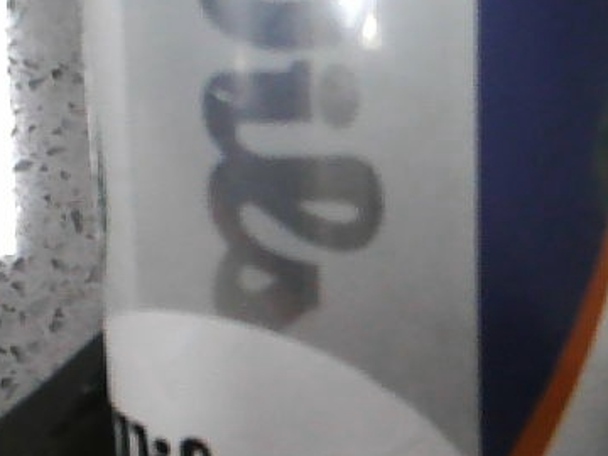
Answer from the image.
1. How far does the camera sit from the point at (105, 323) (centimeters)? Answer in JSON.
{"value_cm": 9.7}
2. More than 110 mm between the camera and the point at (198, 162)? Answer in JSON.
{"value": false}
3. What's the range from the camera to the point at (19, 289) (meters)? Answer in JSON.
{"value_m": 0.156}
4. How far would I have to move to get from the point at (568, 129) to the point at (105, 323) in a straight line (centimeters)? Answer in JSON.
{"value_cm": 5.5}
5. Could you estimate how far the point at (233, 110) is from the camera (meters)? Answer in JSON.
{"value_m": 0.078}
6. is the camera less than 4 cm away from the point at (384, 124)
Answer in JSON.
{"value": false}
